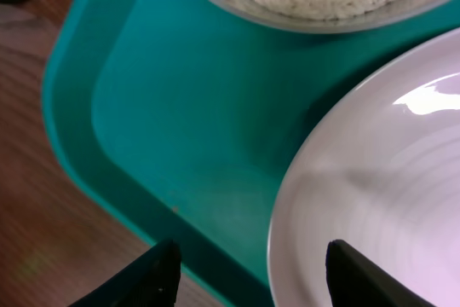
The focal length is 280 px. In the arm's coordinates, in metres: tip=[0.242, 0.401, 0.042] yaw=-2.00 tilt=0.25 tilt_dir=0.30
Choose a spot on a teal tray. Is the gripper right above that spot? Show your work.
Teal tray: at (191, 93)
Going straight down, the gripper lands at: (267, 200)
Gap right in the image ~ -0.038 m
Gap up in the image ~ 0.052 m
Image right, in the arm's axes = (cos(yaw), sin(yaw)) = (cos(-2.00), sin(-2.00)) = (-0.416, -0.909)
Image up, in the arm's axes = (-sin(yaw), cos(yaw)) = (0.909, -0.416)
Move = gap right * image right + gap up * image up = -0.038 * (-0.416, -0.909) + 0.052 * (0.909, -0.416) = (0.063, 0.013) m
New position = tip + move = (0.242, 0.401) + (0.063, 0.013) = (0.305, 0.414) m
Length of the move = sqrt(0.063**2 + 0.013**2) = 0.064 m
Lined up (within 0.02 m)? 0.064 >= 0.02, so no
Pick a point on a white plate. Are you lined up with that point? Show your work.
White plate: at (405, 183)
Going straight down, the gripper lands at: (267, 200)
Gap right in the image ~ 0.060 m
Gap up in the image ~ 0.014 m
Image right, in the arm's axes = (cos(yaw), sin(yaw)) = (cos(-2.00), sin(-2.00)) = (-0.416, -0.909)
Image up, in the arm's axes = (-sin(yaw), cos(yaw)) = (0.909, -0.416)
Move = gap right * image right + gap up * image up = 0.060 * (-0.416, -0.909) + 0.014 * (0.909, -0.416) = (-0.012, -0.060) m
New position = tip + move = (0.242, 0.401) + (-0.012, -0.060) = (0.230, 0.341) m
Length of the move = sqrt((-0.012)**2 + (-0.060)**2) = 0.061 m
Lined up (within 0.02 m)? 0.061 >= 0.02, so no
